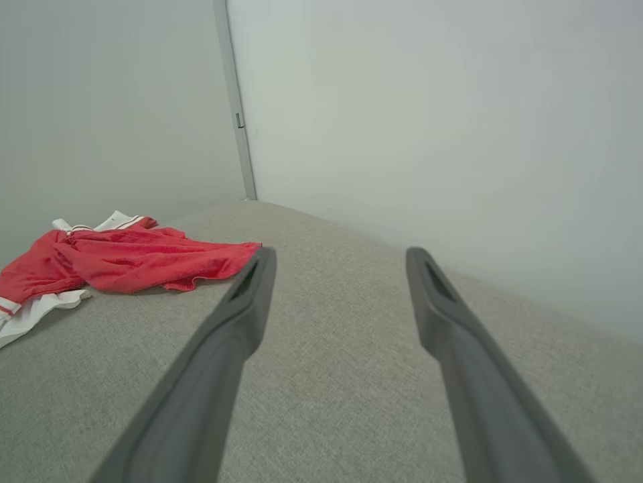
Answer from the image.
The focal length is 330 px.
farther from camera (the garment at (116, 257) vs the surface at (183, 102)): The surface at (183, 102)
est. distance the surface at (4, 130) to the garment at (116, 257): 15 in
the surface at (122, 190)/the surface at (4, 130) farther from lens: The surface at (122, 190)
